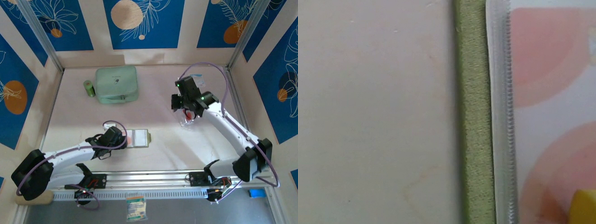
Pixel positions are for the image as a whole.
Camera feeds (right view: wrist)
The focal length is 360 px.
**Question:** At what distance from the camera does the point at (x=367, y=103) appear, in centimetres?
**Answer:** Approximately 10.0 cm

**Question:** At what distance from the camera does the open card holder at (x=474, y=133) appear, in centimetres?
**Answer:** Approximately 10.6 cm

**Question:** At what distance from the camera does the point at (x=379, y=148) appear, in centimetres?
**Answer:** Approximately 10.1 cm

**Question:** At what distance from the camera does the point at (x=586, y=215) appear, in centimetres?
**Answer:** Approximately 9.4 cm

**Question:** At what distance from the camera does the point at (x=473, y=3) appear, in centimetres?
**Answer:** Approximately 10.6 cm

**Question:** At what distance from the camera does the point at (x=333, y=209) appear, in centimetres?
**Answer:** Approximately 9.7 cm

